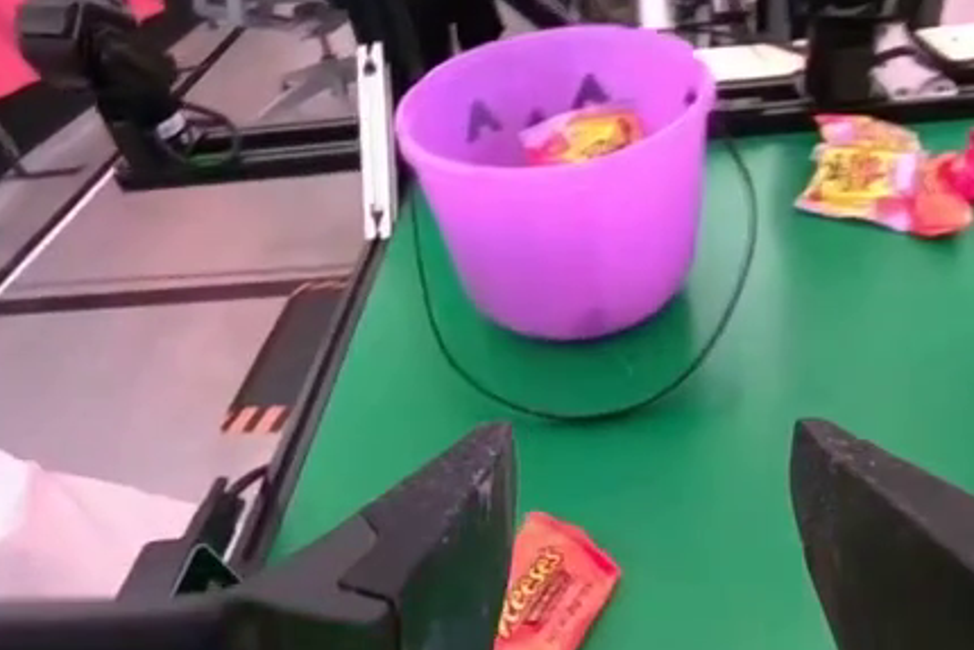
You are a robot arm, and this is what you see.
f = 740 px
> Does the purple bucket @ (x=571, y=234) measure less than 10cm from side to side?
No
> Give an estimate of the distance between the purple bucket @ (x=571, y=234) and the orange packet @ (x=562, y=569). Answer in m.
About 0.159m
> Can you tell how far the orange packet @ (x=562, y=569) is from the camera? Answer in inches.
About 12.7in
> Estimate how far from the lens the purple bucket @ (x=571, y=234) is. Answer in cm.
About 36.6cm
